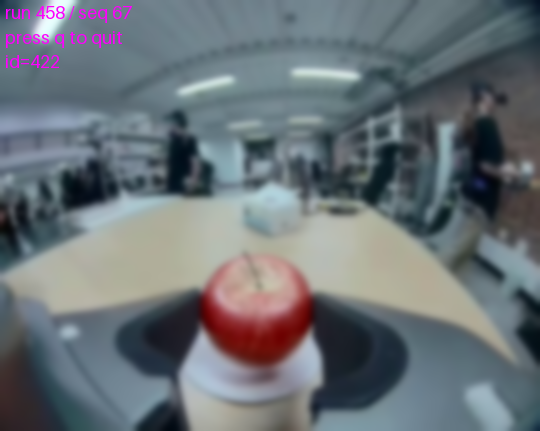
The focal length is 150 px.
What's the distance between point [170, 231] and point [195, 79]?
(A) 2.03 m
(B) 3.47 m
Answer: B
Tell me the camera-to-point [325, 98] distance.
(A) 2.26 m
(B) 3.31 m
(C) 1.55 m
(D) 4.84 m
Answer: B
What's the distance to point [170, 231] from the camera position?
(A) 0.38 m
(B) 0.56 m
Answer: A
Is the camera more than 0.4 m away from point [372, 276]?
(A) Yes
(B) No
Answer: B
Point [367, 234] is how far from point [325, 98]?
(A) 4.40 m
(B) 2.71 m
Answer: A
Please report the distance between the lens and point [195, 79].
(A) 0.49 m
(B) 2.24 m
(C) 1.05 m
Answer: B
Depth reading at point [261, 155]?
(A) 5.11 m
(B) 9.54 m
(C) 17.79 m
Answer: A
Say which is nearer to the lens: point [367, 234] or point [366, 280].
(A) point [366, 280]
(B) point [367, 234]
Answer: A
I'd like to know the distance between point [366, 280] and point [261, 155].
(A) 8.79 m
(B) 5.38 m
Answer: B
